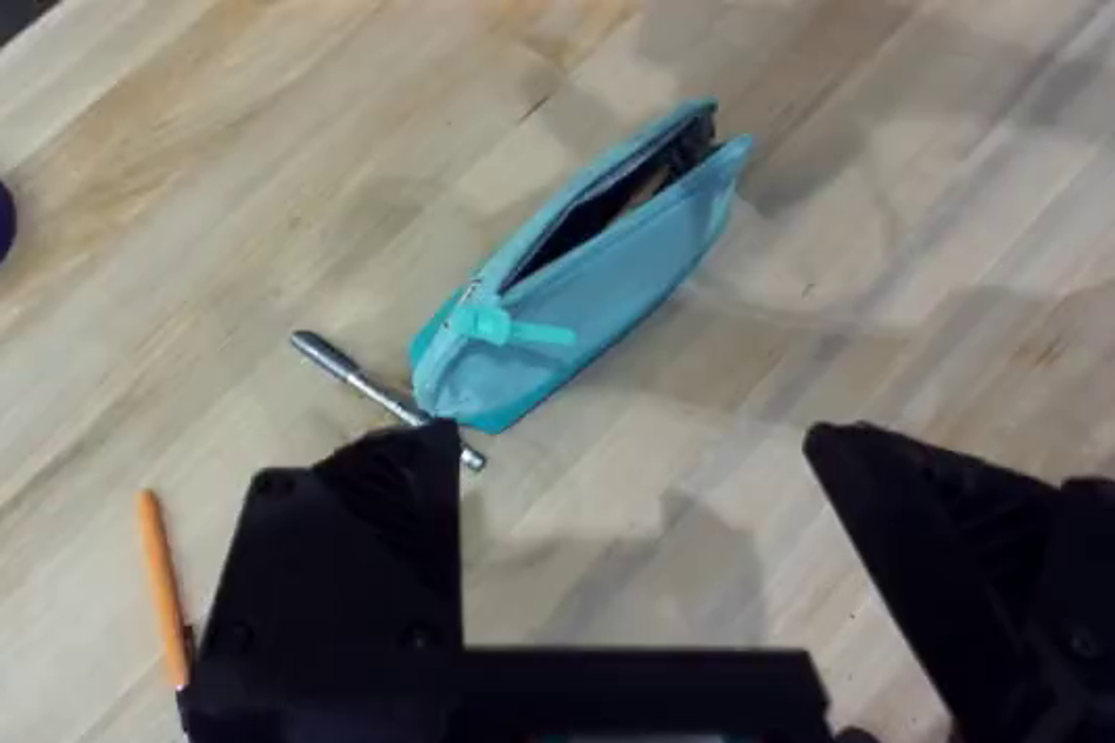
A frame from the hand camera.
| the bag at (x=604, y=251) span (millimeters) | 219 |
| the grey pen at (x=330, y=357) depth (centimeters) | 45.7 |
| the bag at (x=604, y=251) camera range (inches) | 14.8 |
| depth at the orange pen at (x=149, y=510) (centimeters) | 44.6 |
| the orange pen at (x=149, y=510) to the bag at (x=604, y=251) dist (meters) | 0.298 |
